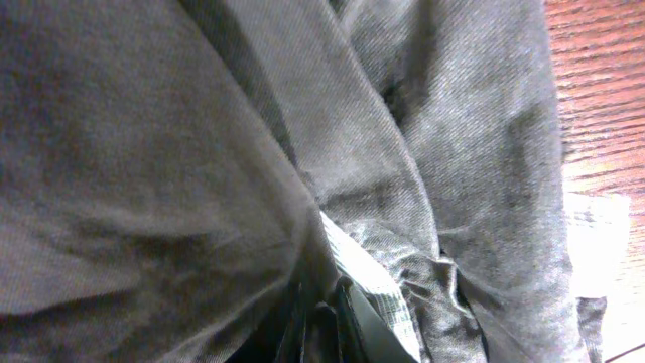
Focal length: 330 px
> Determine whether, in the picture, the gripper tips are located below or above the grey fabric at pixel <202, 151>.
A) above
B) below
B) below
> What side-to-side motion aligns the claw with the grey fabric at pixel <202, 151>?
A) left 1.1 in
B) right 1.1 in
A) left 1.1 in
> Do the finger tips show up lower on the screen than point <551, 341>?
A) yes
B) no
B) no
